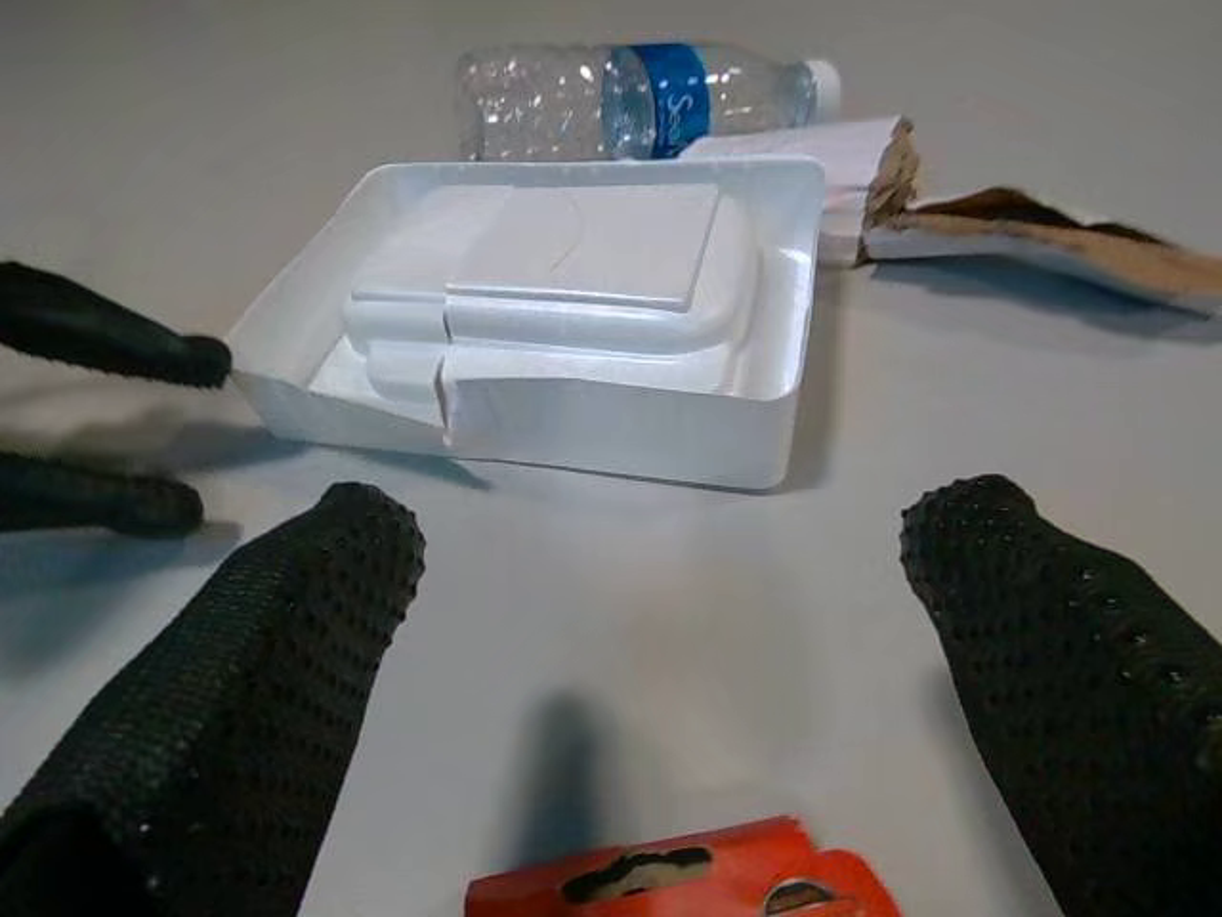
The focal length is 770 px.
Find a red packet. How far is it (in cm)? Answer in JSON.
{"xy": [688, 891], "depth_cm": 10.9}
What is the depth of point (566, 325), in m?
0.187
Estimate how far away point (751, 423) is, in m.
0.168
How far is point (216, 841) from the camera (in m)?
0.057
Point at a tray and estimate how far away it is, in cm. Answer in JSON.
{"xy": [573, 308], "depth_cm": 18.7}
